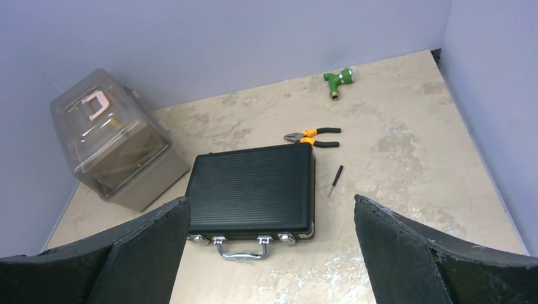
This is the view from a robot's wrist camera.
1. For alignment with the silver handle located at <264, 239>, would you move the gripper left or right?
I'd say left.
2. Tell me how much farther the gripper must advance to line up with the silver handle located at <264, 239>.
Close to 17.2 centimetres.
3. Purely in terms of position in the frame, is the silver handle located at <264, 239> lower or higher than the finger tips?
In the frame, the silver handle located at <264, 239> appears lower than the finger tips.
